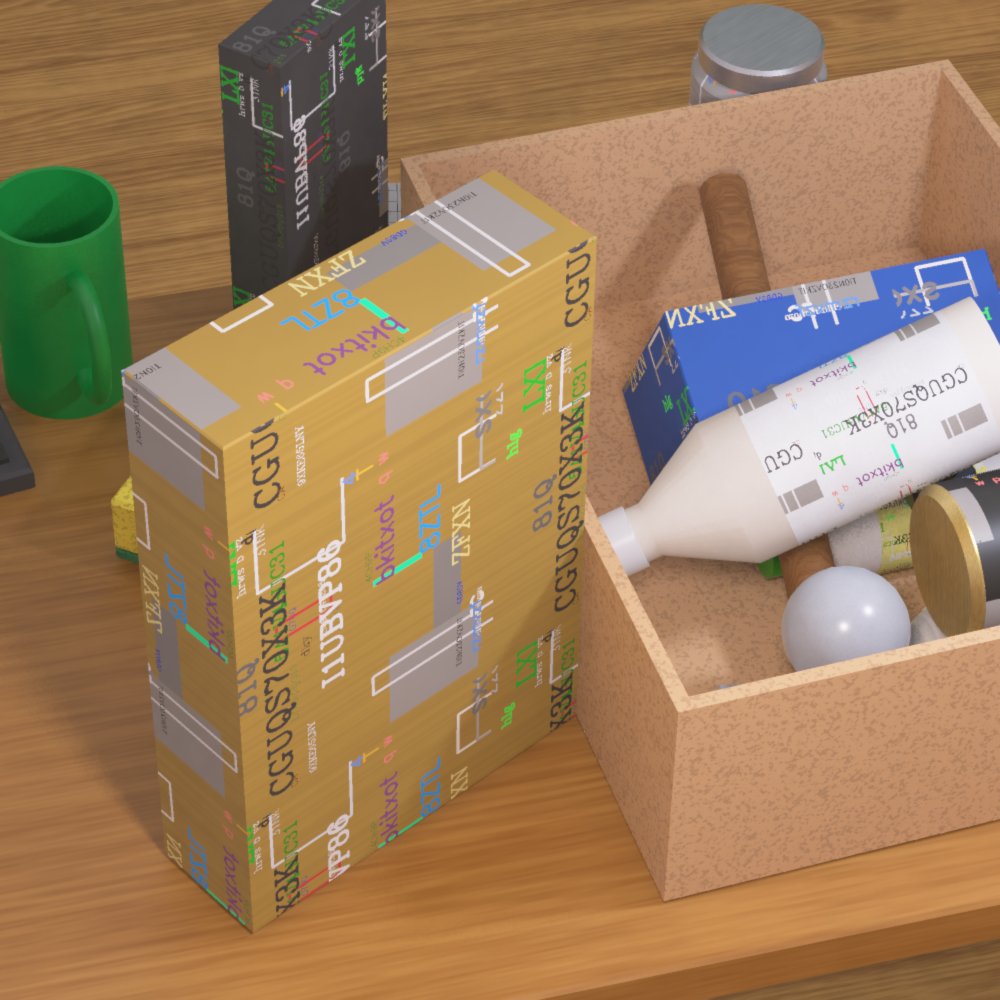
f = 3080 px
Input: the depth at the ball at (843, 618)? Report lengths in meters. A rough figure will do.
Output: 1.3 m
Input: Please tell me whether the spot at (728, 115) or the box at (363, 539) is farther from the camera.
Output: The spot at (728, 115)
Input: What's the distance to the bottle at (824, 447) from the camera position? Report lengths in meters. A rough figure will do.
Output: 1.4 m
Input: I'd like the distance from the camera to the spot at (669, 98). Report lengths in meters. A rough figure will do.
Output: 3.0 m
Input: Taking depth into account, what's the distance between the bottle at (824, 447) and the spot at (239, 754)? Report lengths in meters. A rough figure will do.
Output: 0.3 m
